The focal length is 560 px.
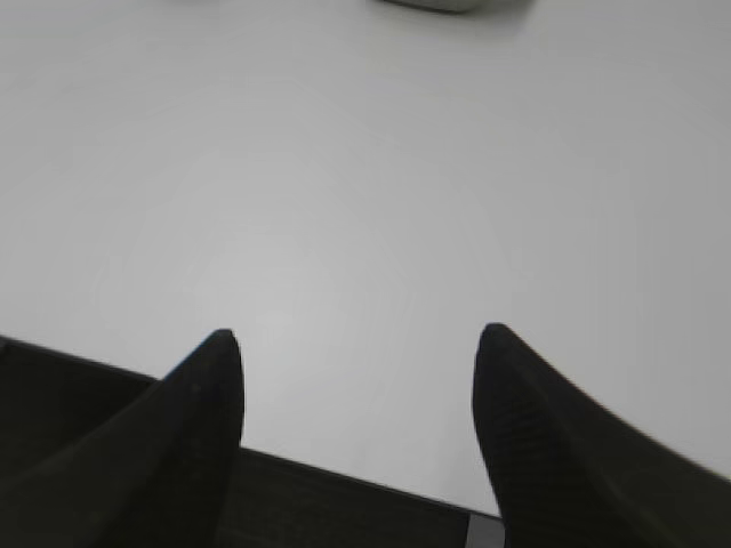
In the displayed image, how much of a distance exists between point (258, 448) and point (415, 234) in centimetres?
16.8

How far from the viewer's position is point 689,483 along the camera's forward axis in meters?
0.07

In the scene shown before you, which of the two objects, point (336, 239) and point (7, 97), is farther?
point (7, 97)

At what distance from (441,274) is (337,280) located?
69 millimetres

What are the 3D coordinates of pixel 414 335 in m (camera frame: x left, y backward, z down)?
(-0.029, -0.349, 0.051)

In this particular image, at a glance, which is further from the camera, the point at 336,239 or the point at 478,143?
the point at 478,143

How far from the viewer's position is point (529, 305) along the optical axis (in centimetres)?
35.7

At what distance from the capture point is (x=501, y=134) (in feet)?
1.40

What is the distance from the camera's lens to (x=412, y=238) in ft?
1.26

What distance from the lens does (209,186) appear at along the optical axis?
40.7 cm

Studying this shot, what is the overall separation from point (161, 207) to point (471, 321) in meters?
0.23

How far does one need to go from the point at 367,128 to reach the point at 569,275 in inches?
7.25

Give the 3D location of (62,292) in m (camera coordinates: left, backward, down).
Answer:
(0.199, -0.368, 0.026)

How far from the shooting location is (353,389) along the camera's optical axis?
0.33 meters

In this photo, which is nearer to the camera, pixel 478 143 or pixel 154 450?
pixel 154 450

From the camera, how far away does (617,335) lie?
1.138 ft

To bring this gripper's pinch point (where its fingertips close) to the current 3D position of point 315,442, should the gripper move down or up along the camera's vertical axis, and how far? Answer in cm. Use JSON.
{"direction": "down", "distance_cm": 8.3}

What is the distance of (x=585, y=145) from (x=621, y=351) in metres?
0.16

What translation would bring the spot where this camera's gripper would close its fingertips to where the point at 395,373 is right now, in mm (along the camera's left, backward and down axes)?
(-18, -216, 48)

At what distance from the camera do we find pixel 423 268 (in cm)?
37.1

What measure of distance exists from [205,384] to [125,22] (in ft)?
1.63

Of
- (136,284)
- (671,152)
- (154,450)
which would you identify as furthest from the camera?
(671,152)

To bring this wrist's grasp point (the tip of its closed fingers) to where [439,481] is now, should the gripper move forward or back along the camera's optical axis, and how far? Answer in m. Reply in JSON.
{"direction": "forward", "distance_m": 0.188}

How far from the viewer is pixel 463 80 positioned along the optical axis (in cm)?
45.5

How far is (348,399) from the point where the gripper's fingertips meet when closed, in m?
0.22

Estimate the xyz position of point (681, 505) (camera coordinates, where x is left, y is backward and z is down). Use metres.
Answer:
(-0.034, -0.061, 0.027)

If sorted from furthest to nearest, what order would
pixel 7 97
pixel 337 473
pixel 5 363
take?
pixel 5 363 → pixel 7 97 → pixel 337 473
